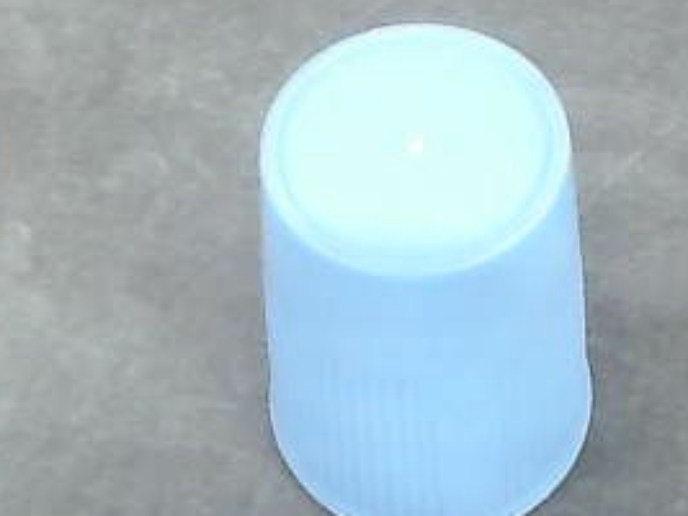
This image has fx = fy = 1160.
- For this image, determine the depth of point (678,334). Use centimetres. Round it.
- About 31 cm.
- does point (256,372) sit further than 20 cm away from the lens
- yes
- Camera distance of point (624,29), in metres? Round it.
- It's 0.36 m away.
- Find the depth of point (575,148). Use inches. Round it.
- Point (575,148) sits about 13 in away.
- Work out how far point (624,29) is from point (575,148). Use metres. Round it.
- Best guess: 0.05 m.
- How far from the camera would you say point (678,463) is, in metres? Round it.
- Roughly 0.29 m.
